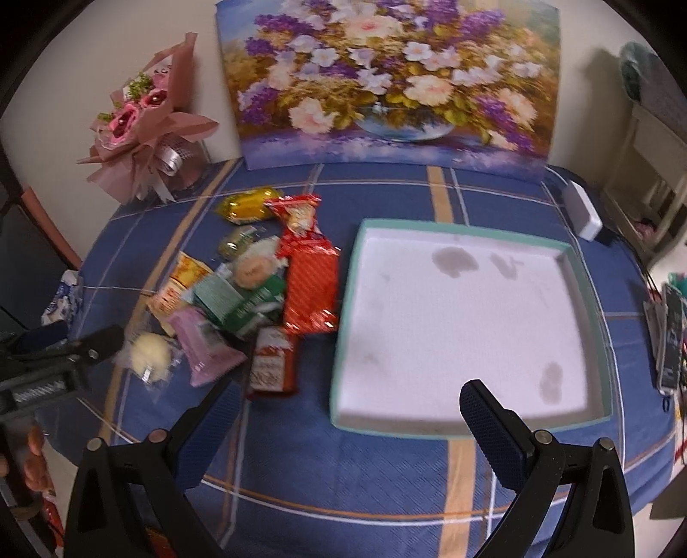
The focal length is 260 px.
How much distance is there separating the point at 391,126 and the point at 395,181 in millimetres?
102

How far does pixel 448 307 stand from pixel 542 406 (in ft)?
0.49

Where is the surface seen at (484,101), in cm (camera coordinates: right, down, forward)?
(22.4, -32.7, 29.1)

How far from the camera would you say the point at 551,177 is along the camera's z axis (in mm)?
380

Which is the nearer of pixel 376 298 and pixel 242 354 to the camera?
pixel 242 354

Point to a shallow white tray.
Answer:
(576, 275)

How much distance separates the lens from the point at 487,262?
287mm

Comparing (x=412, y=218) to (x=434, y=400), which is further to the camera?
(x=412, y=218)

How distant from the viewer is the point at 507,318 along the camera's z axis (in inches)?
9.73

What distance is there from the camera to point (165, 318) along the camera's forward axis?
0.27 meters

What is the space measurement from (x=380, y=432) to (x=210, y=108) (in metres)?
0.65

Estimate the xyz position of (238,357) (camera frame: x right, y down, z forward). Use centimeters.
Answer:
(-10.9, 5.5, 24.3)

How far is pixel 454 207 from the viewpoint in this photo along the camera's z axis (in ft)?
1.13

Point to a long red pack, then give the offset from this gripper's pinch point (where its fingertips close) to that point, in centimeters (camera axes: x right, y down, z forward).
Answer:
(310, 286), offset (-4.0, -5.3, 14.5)

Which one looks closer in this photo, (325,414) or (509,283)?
(325,414)

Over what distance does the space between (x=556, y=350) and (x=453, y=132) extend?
367 mm

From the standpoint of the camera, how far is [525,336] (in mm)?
233

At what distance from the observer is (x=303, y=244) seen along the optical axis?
30.9cm

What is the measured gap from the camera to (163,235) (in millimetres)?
396
